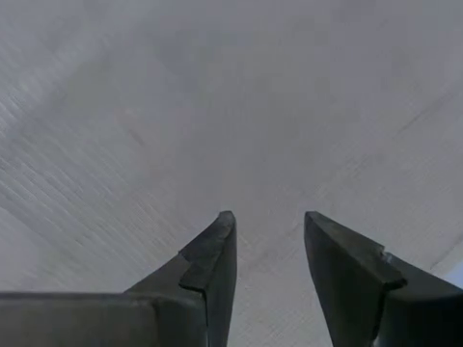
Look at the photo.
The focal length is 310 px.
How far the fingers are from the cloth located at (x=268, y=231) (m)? about 0.059 m
